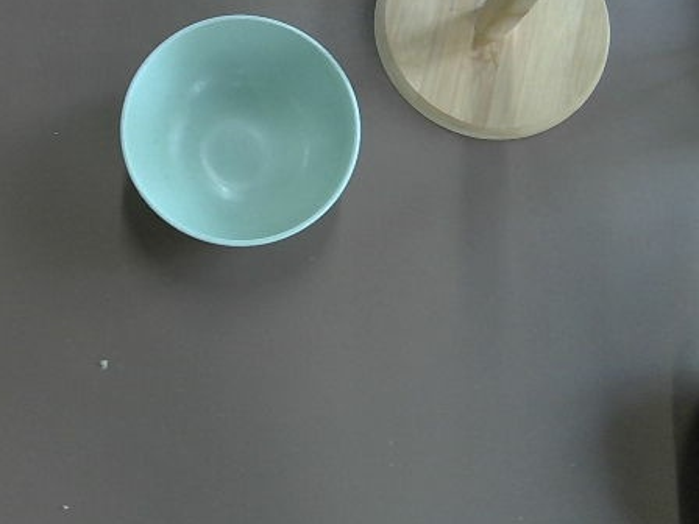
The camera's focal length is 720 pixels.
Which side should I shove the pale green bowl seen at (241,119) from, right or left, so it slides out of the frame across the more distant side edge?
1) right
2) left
2
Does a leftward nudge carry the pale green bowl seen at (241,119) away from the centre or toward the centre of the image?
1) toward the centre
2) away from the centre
2
